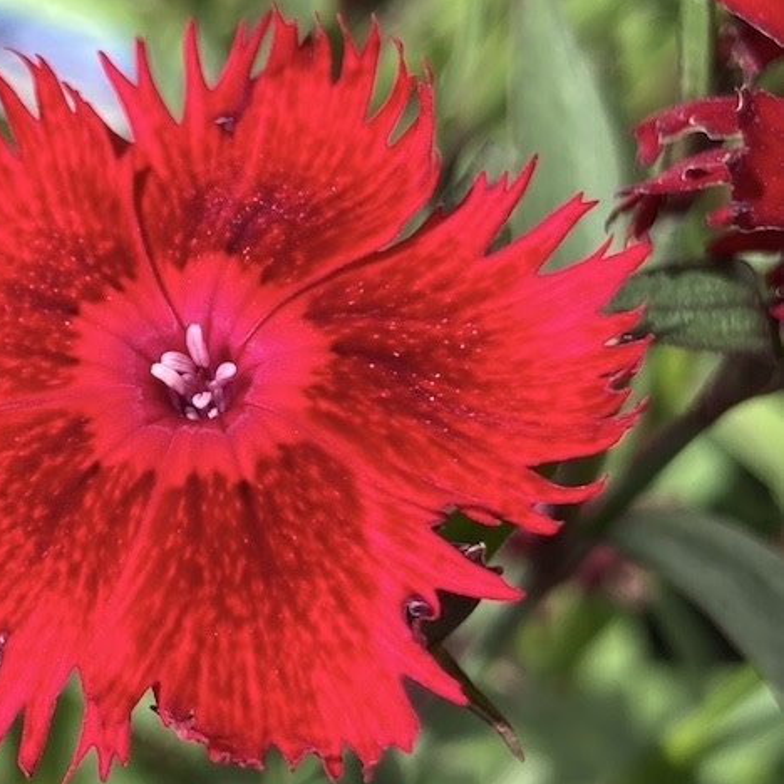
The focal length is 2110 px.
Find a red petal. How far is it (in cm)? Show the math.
Pixel: (273, 613)
Opposite edges: (103, 634), (508, 590)
Apparent size = sqrt((508 - 103)**2 + (634 - 590)**2) = 407 px
True size ~ 1.8 cm
Distance = focal length * true size / apparent size = 2110 * 1.8 / 407 = 9.3 cm
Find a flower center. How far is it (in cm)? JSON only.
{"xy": [195, 377], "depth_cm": 10.5}
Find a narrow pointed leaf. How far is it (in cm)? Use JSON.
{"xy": [702, 309], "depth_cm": 9.8}
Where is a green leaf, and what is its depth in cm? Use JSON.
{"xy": [560, 118], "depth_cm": 11.7}
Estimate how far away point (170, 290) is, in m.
0.105
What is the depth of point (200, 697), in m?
0.090
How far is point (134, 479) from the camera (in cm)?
9.8
